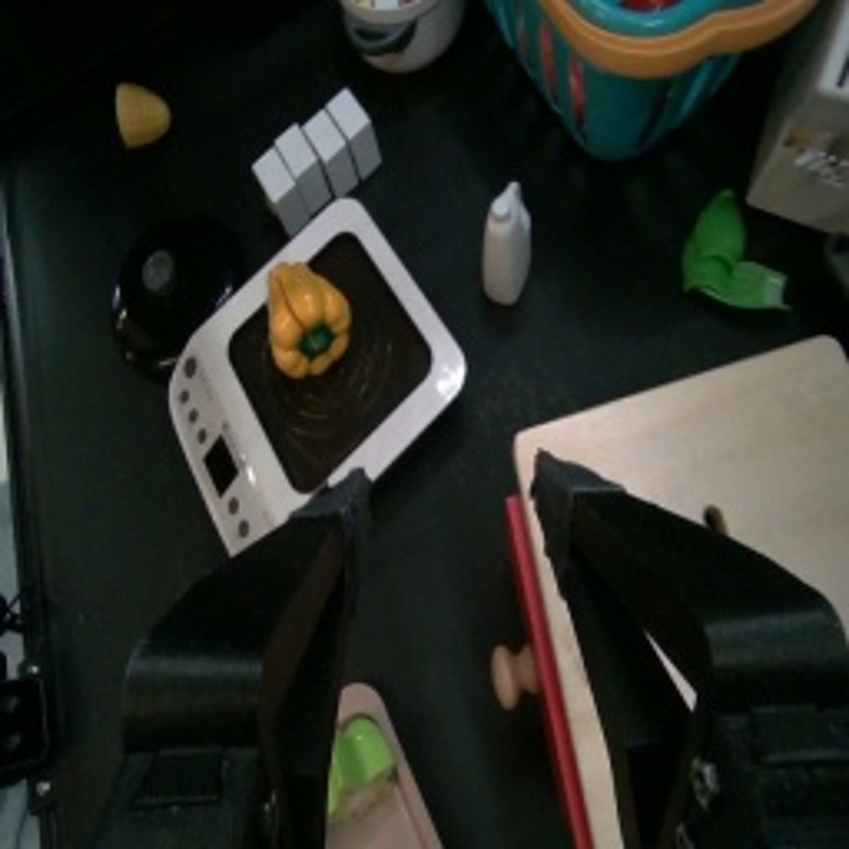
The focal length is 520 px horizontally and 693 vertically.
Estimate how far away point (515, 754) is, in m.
0.305
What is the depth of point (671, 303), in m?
0.362
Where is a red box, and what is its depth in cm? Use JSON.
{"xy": [548, 681], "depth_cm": 22.7}
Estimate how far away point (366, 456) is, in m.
0.332
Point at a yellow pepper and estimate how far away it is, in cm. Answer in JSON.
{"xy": [306, 316], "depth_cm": 31.7}
